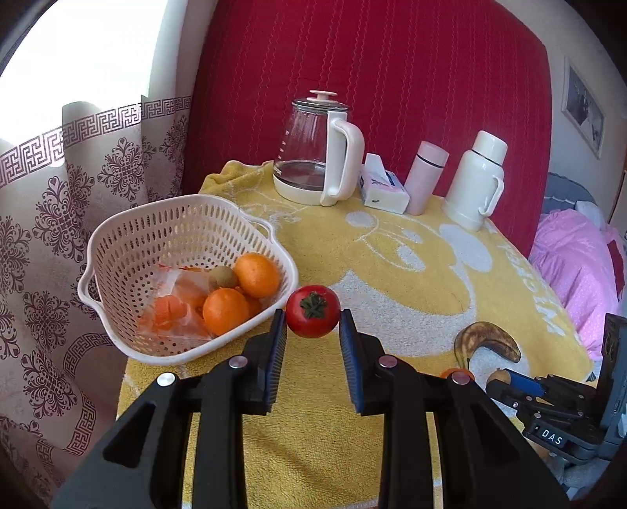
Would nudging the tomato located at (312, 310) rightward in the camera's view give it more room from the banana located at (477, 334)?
no
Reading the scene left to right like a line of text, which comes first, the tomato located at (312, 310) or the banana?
the tomato
